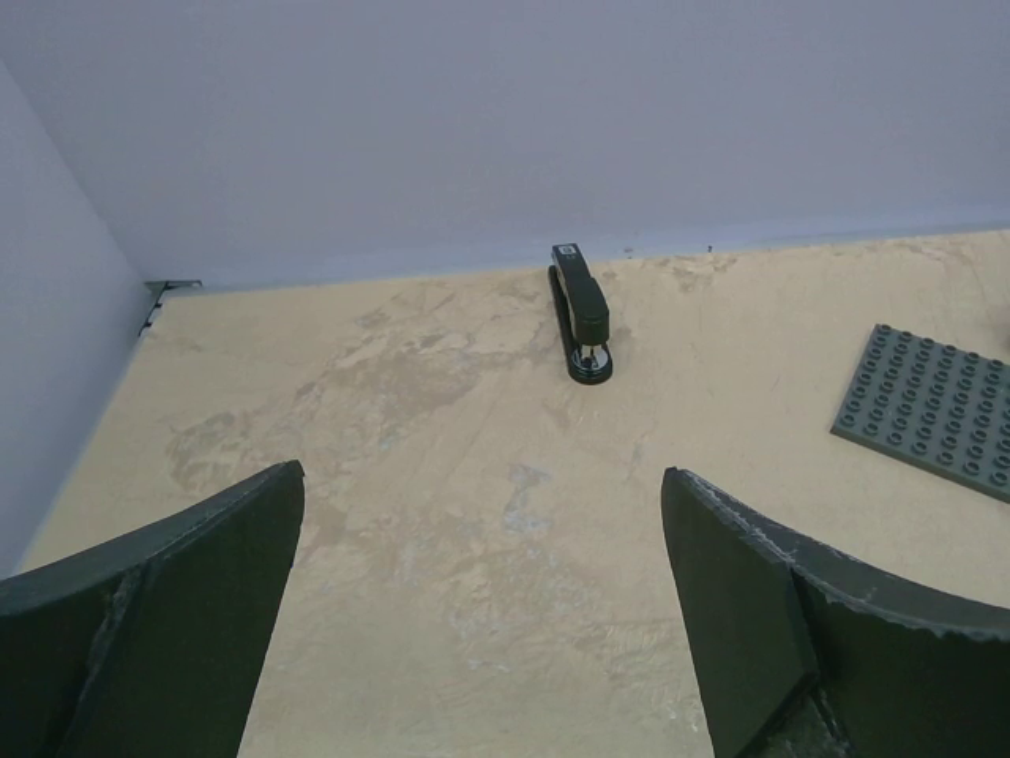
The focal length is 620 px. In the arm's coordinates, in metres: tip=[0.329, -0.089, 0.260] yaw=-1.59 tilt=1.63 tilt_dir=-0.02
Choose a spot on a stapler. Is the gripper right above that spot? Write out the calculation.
Stapler: at (579, 303)
Going straight down, the gripper lands: below the picture
Offset right in the picture ≈ 0.046 m
Offset up in the picture ≈ 0.292 m
Picture right, in the arm's axes = (cos(yaw), sin(yaw)) = (cos(-1.59), sin(-1.59)) = (-0.019, -1.000)
Picture up, in the arm's axes = (-sin(yaw), cos(yaw)) = (1.000, -0.019)
Move = offset right × picture right + offset up × picture up = 0.046 × (-0.019, -1.000) + 0.292 × (1.000, -0.019) = (0.291, -0.052) m
Goal = tip + move = (0.329, -0.089) + (0.291, -0.052) = (0.620, -0.141) m
Distance to move = √(0.291² + (-0.052)²) = 0.296 m
Lined up (within 0.02 m)? 0.296 ≥ 0.02, so no
